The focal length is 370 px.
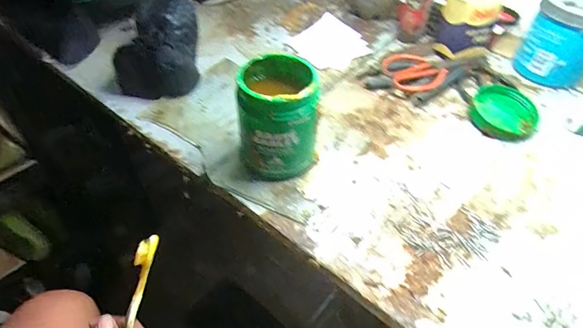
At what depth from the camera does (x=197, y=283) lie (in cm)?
106.6

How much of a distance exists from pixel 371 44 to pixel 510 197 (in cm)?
40.1

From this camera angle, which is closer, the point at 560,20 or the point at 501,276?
the point at 501,276

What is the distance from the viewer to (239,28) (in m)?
0.73

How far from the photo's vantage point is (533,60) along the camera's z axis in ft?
2.04

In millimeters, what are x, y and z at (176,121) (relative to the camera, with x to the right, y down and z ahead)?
(-170, -62, 549)

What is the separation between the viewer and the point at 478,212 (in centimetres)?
44.7

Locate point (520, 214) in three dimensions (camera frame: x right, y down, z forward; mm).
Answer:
(277, 62, 448)

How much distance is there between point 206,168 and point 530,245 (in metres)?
0.40

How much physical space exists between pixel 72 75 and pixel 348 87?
1.526 feet

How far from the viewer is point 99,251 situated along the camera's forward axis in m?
1.00

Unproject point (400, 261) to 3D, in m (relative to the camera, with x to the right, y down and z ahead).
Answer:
(0.117, 0.106, 0.400)

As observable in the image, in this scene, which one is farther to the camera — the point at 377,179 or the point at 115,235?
the point at 115,235

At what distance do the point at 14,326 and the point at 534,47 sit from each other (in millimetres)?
858

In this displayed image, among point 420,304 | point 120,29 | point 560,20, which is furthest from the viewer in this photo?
point 120,29

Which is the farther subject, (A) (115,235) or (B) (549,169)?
(A) (115,235)

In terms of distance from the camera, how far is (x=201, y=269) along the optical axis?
106.9 cm

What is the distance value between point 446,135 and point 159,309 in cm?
91.3

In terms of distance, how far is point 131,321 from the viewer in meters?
0.37

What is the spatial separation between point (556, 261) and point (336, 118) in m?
0.32

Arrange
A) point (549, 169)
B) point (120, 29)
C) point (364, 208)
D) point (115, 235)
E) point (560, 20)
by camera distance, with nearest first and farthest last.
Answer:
point (364, 208) < point (549, 169) < point (560, 20) < point (120, 29) < point (115, 235)

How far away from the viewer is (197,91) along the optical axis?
58.6 cm

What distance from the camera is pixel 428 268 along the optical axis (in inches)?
15.60
